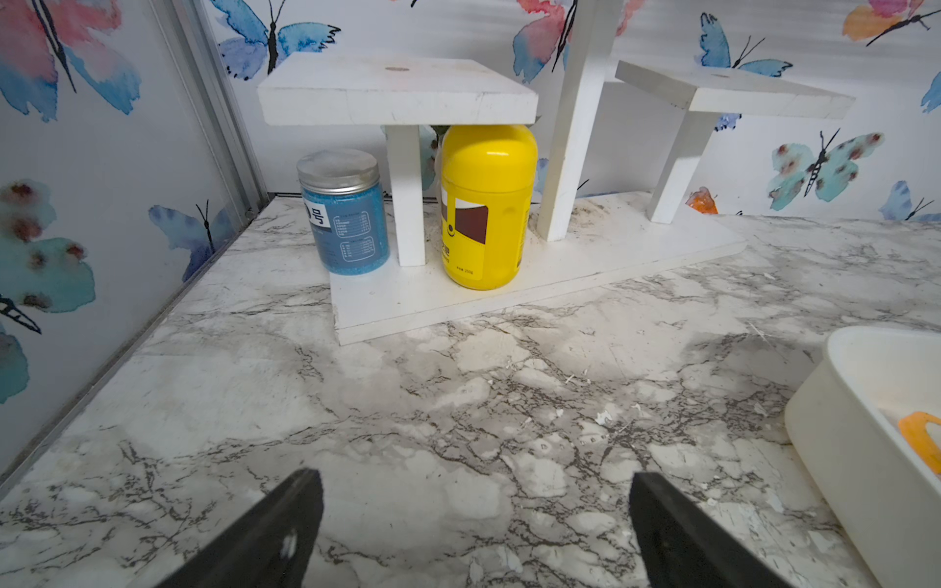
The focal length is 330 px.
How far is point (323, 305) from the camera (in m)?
0.288
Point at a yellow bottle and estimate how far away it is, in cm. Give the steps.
Location: (486, 205)
Endpoints: (441, 207), (530, 207)
Span in the image = 530 - 441 = 89 px
True span: about 6.7 cm
Depth = focal length * true span / span in the image = 330 * 6.7 / 89 = 24.8 cm
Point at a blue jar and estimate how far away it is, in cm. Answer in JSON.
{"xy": [346, 219], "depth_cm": 26.0}
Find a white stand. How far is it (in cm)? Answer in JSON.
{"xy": [585, 275], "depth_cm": 31.7}
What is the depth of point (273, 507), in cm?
7.9
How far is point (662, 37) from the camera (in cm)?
37.5
